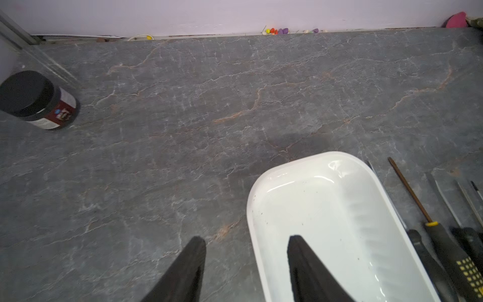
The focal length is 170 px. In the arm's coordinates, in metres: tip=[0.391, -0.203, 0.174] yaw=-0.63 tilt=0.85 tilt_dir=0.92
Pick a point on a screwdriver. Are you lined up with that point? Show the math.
Screwdriver: pixel (438, 276)
Where the gripper would land if it went straight down: (239, 230)
Error right in the image ≈ 0.264 m
Error up in the image ≈ -0.053 m
Image right, in the arm's axes = (cos(yaw), sin(yaw)) = (cos(-0.63), sin(-0.63)) = (0.808, -0.589)
Image up, in the arm's axes = (-sin(yaw), cos(yaw)) = (0.589, 0.808)
Move = error right · image right + error up · image up = 0.264 · (0.808, -0.589) + (-0.053) · (0.589, 0.808) = (0.182, -0.198) m
Goal = tip + move = (0.391, -0.203) + (0.182, -0.198) = (0.573, -0.401) m
Length of the move = √(0.182² + (-0.198)²) = 0.269 m
Lined up (within 0.02 m)? 0.269 ≥ 0.02, so no
